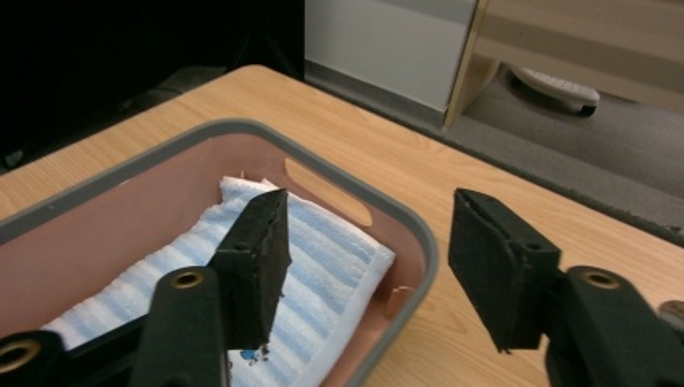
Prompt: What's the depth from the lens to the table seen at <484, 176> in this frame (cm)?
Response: Looks like 35.8 cm.

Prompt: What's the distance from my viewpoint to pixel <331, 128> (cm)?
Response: I'd say 40.6 cm.

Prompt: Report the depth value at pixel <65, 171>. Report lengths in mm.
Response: Roughly 340 mm.

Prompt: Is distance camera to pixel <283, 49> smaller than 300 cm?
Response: Yes

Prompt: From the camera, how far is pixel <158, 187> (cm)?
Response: Looks like 24.3 cm.

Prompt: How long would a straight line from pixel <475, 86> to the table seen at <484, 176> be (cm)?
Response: I get 125.2 cm.

